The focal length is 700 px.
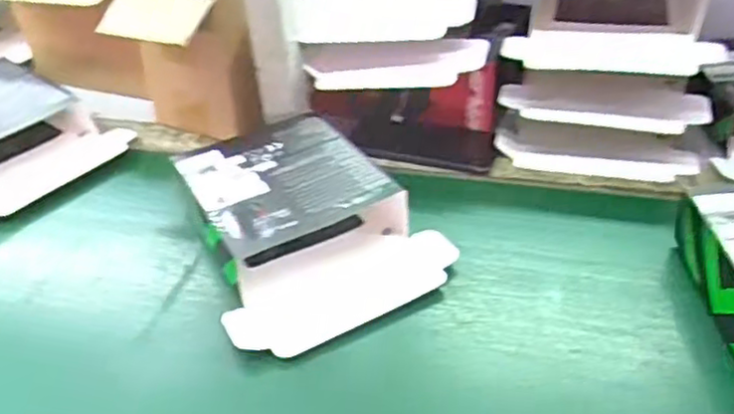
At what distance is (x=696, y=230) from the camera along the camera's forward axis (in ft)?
1.849

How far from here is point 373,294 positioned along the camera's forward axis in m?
0.586

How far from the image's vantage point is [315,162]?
657mm

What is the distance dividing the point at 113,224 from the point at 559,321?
44.1 centimetres

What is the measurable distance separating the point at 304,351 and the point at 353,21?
1.229 feet

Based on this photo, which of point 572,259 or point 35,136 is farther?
point 35,136

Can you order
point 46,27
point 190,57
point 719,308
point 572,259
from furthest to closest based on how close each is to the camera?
point 46,27
point 190,57
point 572,259
point 719,308

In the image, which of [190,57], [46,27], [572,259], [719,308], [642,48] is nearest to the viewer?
[719,308]

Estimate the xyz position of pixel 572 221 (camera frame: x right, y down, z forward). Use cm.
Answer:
(19.4, 1.4, 66.2)

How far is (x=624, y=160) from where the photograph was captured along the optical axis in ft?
2.390

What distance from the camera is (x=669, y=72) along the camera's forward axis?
0.657 meters

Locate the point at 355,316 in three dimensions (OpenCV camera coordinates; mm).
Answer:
(-9, 89, 568)

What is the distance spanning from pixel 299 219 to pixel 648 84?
1.315 ft

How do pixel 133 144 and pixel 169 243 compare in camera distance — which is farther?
pixel 133 144

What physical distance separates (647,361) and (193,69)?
0.565 m

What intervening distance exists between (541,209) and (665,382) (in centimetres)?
22.6

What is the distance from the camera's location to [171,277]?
25.05 inches

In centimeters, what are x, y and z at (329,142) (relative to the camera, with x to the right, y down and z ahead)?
(-3.6, -6.3, 68.5)

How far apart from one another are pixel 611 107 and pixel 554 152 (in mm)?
73

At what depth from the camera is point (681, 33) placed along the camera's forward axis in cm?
71.1

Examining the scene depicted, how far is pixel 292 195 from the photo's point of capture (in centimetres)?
61.8

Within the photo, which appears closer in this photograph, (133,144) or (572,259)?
(572,259)

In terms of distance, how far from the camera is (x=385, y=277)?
60.0 centimetres
